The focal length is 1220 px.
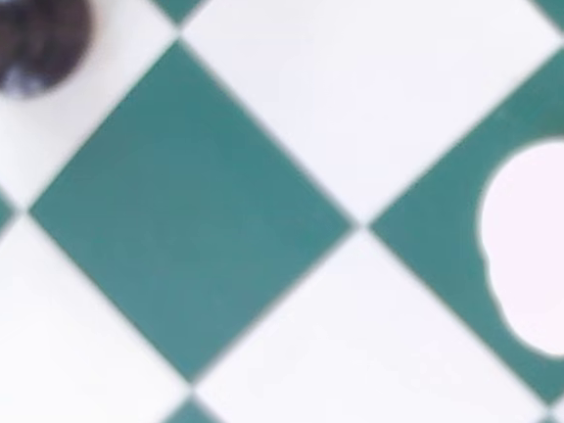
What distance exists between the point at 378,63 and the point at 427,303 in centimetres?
3.3

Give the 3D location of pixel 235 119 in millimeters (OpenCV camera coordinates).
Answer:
(-6, -12, 163)

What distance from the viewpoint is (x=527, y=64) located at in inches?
5.99

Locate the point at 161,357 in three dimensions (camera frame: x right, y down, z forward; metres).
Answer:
(-0.018, 0.021, 0.175)

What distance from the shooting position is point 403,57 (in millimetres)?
156

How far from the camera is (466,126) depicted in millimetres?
156

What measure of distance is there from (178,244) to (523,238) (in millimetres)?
53

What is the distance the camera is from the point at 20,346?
180 mm

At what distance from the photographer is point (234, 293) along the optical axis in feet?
0.556

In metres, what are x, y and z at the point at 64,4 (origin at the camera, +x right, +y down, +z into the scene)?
(-0.031, -0.028, 0.160)

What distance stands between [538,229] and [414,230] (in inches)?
1.02

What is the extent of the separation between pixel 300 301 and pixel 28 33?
53mm

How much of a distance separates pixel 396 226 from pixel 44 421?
0.213 ft

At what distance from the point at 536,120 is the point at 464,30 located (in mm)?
15

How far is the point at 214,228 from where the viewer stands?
6.60 inches

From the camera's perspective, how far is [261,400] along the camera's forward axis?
0.566ft

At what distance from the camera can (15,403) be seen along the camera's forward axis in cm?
18.3

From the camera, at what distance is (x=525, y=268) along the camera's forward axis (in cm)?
13.4
